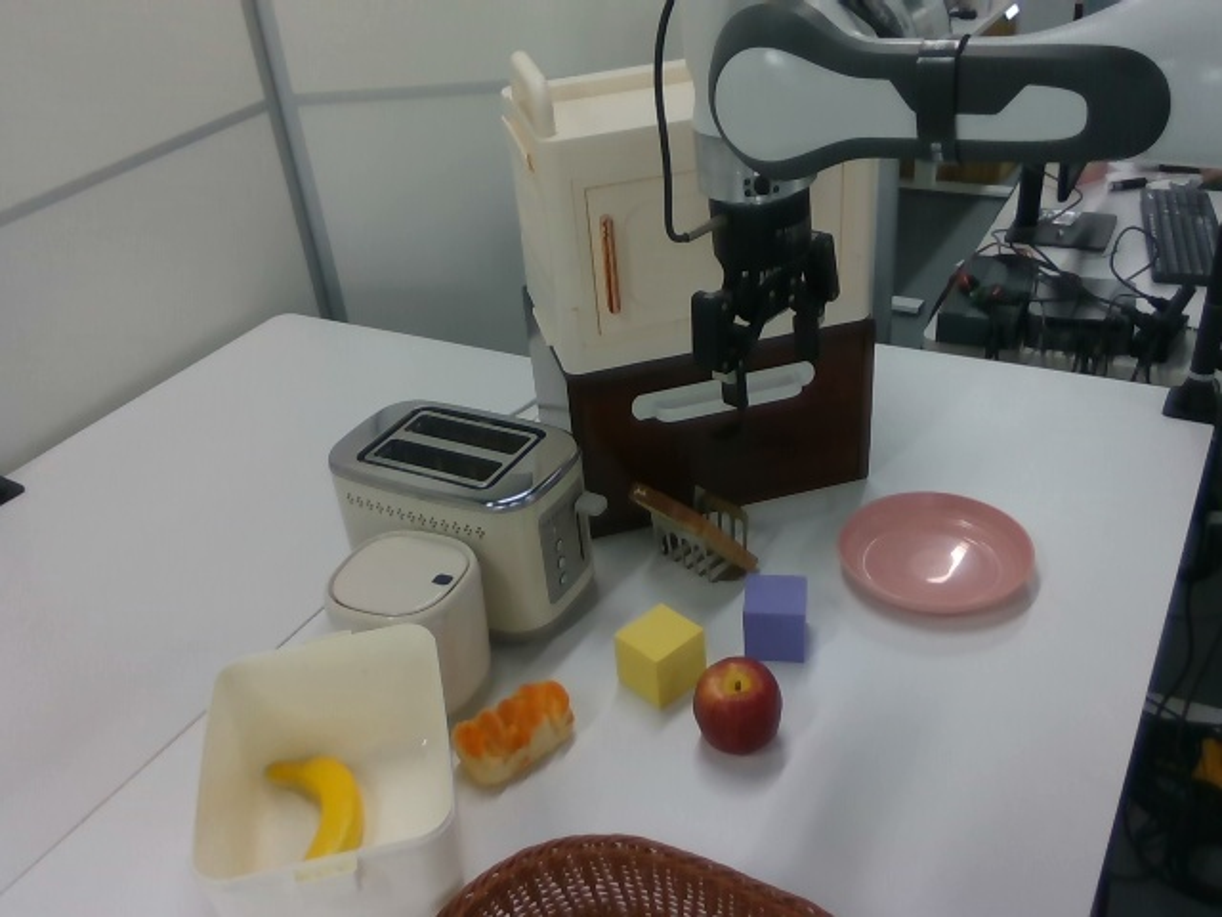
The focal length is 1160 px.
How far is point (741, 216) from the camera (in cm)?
84.6
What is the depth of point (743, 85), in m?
0.68
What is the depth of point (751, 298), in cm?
88.7
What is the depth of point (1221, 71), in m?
0.58
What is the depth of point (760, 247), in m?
0.85
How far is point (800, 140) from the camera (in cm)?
68.0
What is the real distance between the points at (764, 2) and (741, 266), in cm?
18.9
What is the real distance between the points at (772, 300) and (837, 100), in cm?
24.8
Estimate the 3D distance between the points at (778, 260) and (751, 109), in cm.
19.4
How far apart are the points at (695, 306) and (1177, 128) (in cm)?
36.3
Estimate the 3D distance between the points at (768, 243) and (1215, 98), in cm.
32.8
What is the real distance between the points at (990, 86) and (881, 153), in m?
0.07
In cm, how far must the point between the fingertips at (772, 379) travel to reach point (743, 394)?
5.0
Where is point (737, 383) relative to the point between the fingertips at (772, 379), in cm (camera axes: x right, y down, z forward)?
-3.3, 0.6, -4.3
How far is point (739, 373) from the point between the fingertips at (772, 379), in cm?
5.9
